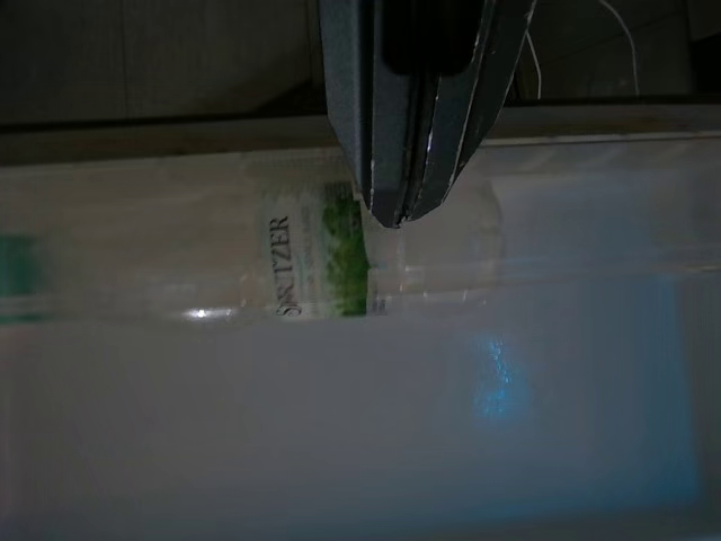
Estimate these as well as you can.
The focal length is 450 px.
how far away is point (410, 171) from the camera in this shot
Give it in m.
0.08 metres
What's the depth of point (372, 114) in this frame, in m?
0.07 metres
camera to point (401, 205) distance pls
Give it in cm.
9 centimetres
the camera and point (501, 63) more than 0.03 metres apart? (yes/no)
Yes
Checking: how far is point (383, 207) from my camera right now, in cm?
9 centimetres
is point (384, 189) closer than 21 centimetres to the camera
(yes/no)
Yes
